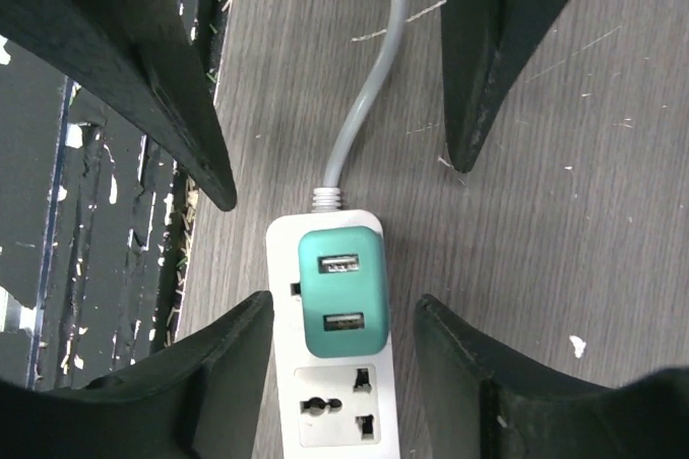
Starting a slow downward pan at the top of the picture, which would a viewer see before the other: the teal plug at column 340, row 253 or the white power strip at column 340, row 439?
The teal plug.
Suppose the picture is drawn on a screen starting at its bottom row. Which shows up first, the white power strip at column 340, row 439 or the teal plug at column 340, row 253?
The white power strip.
